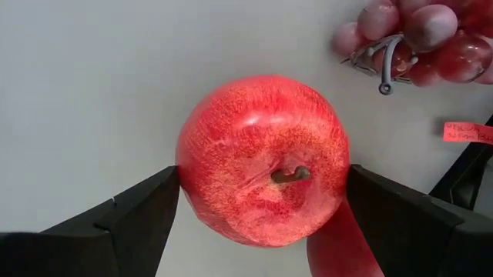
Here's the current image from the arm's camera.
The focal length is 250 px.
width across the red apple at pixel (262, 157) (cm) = 6.5
